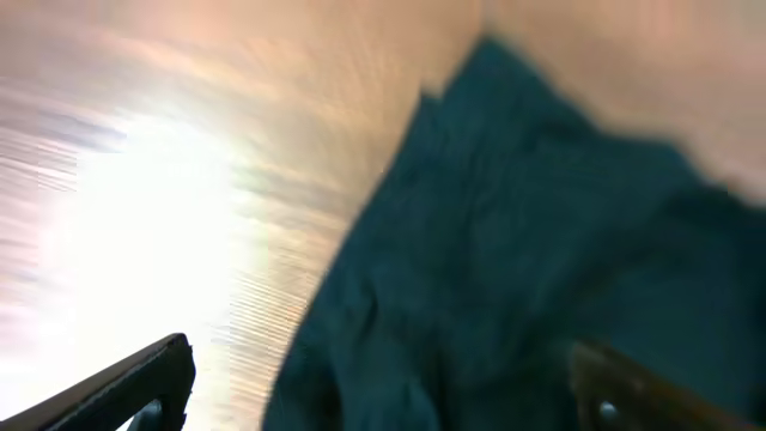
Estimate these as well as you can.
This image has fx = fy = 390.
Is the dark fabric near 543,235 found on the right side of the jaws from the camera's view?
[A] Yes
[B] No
A
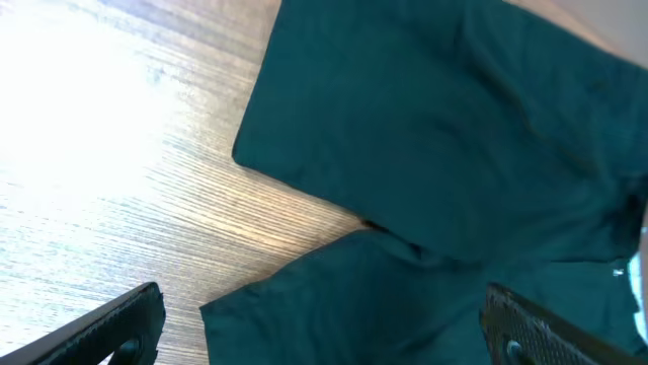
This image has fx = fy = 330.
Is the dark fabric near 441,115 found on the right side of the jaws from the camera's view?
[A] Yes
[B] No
A
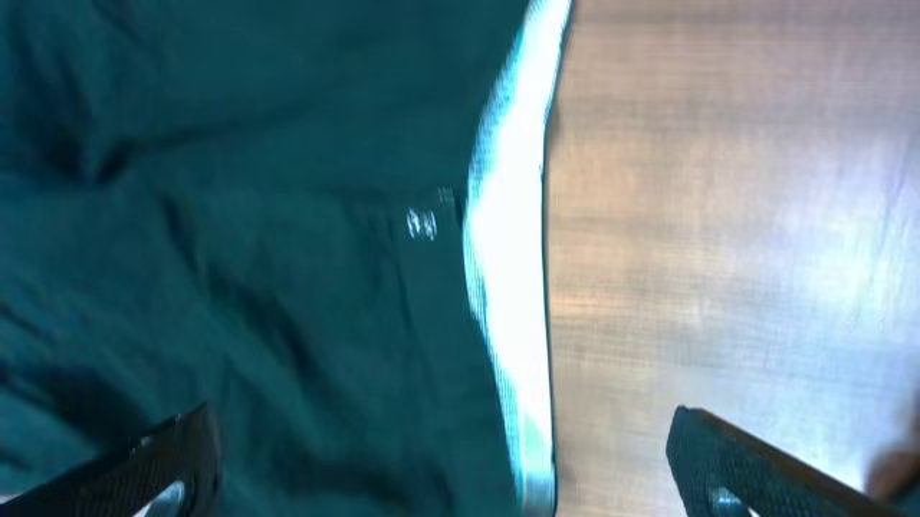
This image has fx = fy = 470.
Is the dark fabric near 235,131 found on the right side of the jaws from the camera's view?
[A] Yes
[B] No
B
